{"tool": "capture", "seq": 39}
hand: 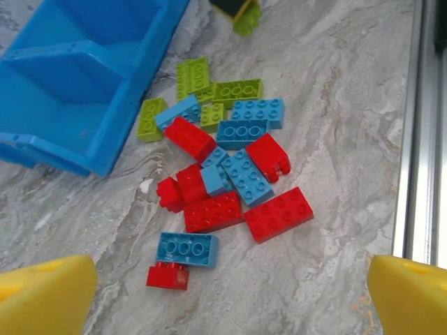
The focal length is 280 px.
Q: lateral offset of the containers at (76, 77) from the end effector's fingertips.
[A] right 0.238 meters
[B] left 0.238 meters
[B]
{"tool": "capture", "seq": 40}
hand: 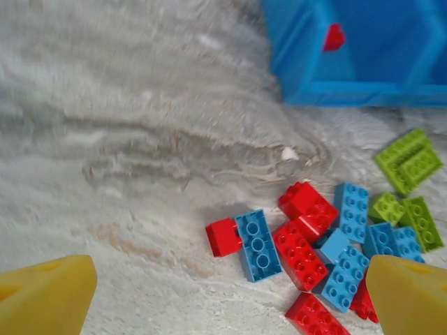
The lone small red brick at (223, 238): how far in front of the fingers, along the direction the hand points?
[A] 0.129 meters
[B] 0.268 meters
[A]
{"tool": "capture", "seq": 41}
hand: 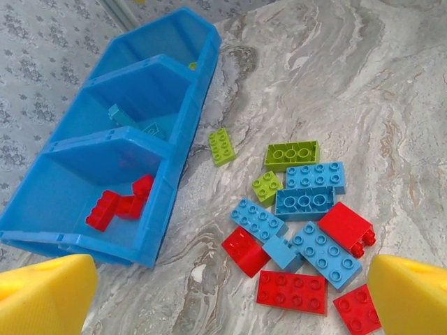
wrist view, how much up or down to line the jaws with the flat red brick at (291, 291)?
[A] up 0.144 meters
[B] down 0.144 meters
[B]
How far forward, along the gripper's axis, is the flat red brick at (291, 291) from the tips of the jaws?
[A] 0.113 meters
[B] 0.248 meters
[A]
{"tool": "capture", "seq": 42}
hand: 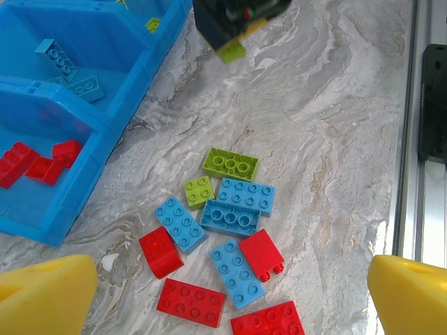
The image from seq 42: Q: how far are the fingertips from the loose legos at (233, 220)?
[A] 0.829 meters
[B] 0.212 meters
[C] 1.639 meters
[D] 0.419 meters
[B]
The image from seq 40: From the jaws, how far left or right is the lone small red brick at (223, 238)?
left 0.006 meters
